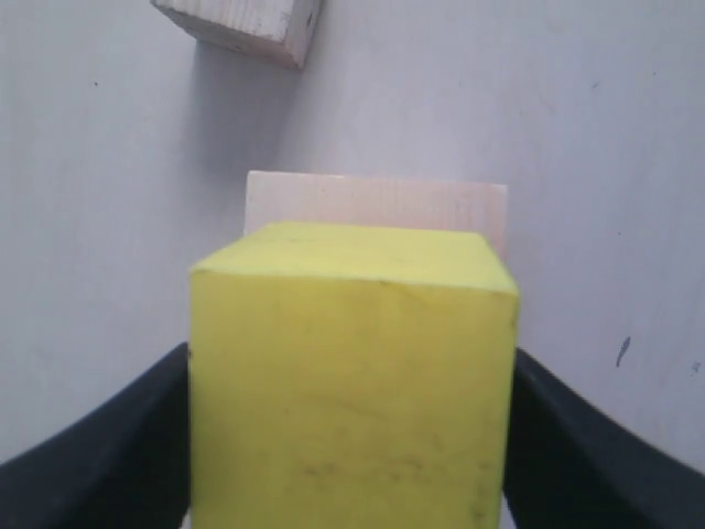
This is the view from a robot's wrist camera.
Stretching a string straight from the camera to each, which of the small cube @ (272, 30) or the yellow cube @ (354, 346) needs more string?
the small cube

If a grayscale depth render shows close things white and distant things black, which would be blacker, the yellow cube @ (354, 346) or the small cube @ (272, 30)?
the small cube

